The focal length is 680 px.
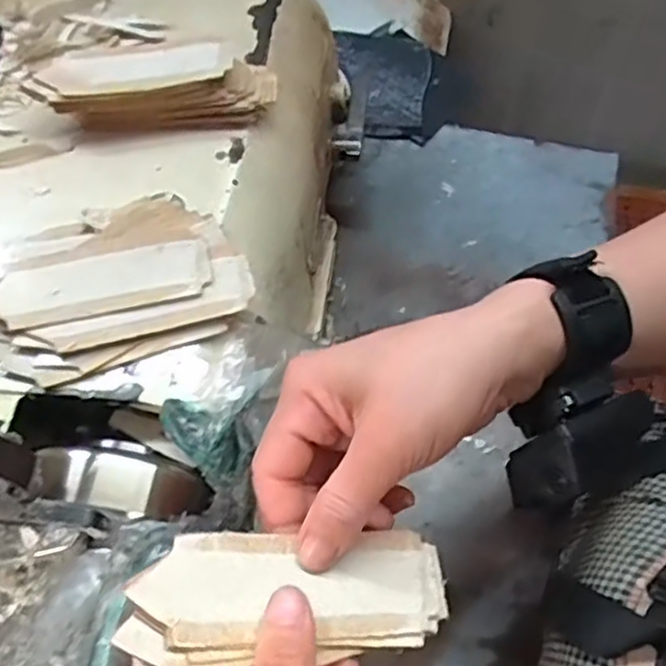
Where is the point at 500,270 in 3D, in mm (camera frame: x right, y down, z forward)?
(124, -46, 502)

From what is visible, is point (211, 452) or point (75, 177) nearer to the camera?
point (211, 452)

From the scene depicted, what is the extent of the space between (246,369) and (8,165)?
7.75 inches

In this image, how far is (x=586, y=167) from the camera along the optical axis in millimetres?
535

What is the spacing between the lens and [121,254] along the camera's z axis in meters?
0.34

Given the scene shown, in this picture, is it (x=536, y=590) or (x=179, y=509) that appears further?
(x=536, y=590)

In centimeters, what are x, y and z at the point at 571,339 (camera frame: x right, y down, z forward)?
(9.7, 0.3, 27.4)

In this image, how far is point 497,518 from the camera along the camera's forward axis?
41.6cm

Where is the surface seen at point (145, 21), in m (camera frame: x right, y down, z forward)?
(-0.122, -0.203, 0.449)

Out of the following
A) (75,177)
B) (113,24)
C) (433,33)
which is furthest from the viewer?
(433,33)

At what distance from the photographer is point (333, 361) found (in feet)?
0.86

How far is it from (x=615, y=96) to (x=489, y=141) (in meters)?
0.22

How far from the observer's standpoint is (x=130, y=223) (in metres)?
0.35

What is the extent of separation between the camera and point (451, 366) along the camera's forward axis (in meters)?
0.24

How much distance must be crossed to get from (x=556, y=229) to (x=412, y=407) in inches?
13.02

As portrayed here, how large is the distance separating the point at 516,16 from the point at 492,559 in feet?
2.08

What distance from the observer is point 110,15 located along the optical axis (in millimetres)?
455

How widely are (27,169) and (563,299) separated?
1.006 feet

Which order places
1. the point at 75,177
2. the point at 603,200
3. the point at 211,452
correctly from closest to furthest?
1. the point at 211,452
2. the point at 75,177
3. the point at 603,200

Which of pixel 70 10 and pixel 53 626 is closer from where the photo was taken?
pixel 53 626

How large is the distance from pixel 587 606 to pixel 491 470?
146 mm

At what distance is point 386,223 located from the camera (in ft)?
1.73

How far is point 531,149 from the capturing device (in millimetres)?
544
